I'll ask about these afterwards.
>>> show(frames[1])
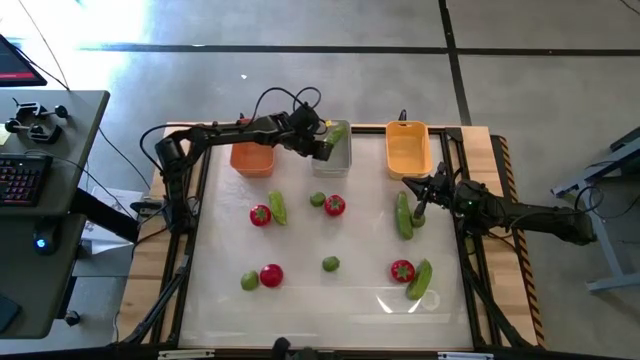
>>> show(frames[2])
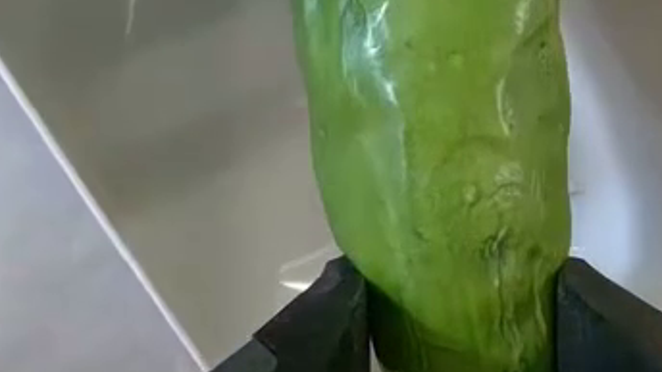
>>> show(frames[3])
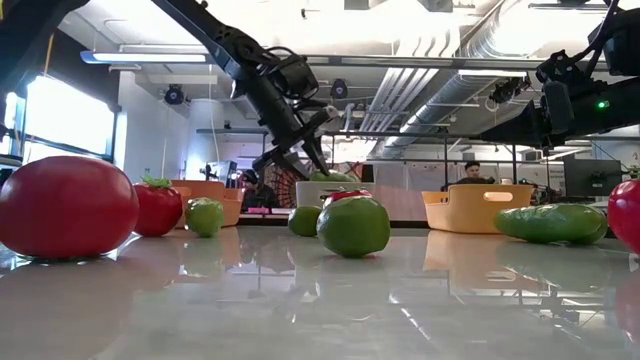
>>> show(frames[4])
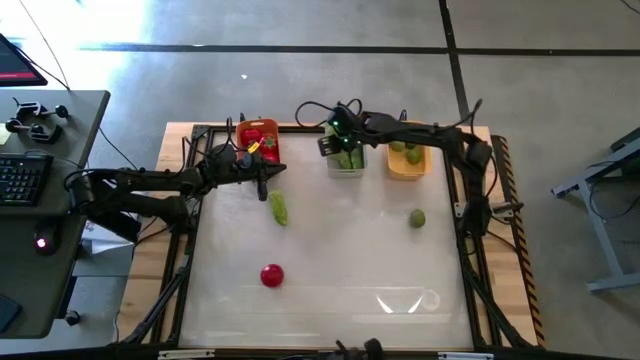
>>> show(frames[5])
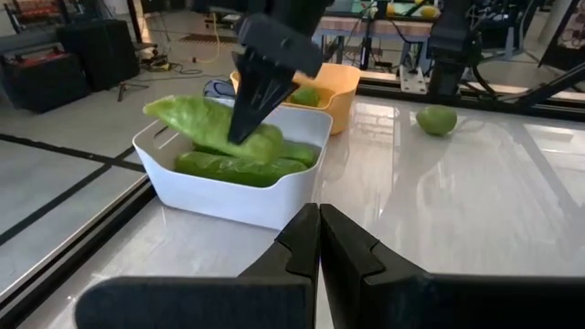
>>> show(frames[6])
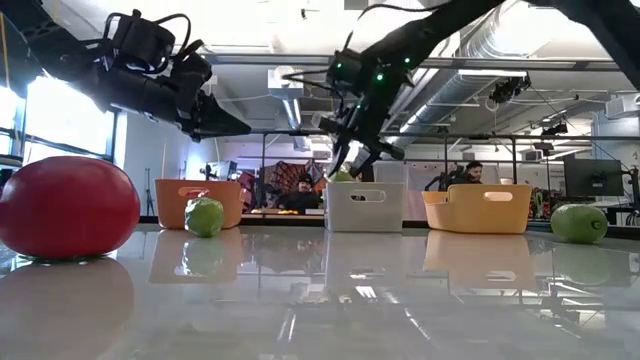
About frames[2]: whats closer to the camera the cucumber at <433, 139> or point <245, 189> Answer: cucumber at <433, 139>
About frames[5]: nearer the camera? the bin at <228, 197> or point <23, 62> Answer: bin at <228, 197>
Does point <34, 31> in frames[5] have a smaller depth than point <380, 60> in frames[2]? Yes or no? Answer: No
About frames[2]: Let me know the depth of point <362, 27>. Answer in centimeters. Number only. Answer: 8.4
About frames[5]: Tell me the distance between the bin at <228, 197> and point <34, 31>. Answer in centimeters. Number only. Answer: 357.9
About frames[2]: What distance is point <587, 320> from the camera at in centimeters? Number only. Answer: 7.9
